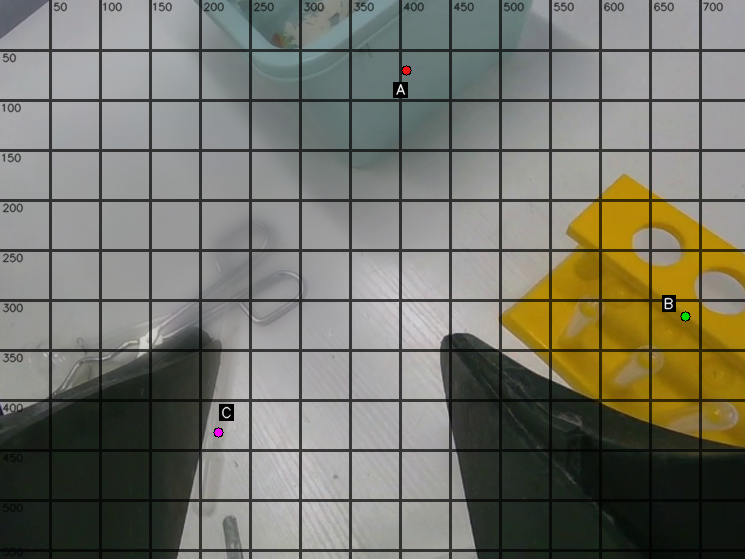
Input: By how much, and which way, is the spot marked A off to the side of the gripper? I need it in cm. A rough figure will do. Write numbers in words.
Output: Five centimetres to the right.
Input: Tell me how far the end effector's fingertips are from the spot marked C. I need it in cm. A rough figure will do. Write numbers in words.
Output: Twenty-three centimetres.
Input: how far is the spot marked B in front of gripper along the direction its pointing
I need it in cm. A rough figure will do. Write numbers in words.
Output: Four centimetres.
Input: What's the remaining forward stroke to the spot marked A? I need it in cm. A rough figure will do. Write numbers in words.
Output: Twenty-one centimetres.
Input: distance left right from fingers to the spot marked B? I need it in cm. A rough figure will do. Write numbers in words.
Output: Fifteen centimetres to the right.
